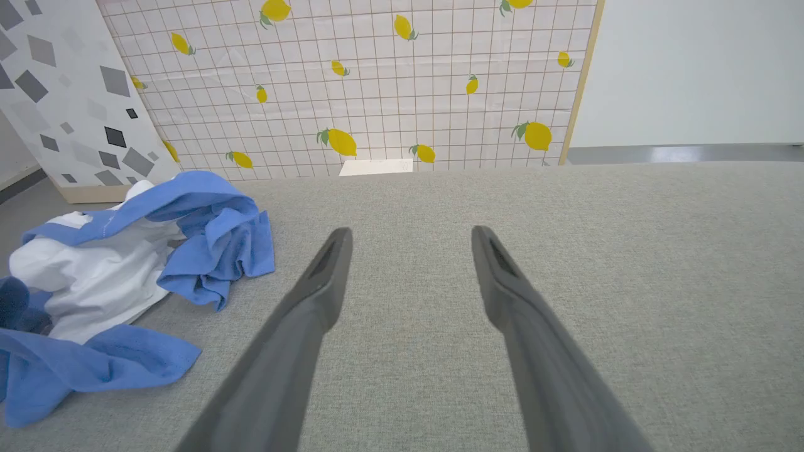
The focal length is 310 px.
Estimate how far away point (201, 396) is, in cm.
20.7
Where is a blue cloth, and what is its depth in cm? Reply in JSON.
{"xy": [224, 252], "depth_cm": 27.1}
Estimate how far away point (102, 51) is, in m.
0.79
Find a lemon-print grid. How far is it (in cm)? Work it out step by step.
Position in the image: (400, 104)
Edge pixels: (144, 90), (575, 90)
Size in the image = 575 − 144 = 431 px
Real size ≈ 120.3 cm
Distance from the camera = focal length × real size ÷ size in the image = 310 × 120.3 ÷ 431 = 86.5 cm
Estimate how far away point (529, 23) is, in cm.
73.0
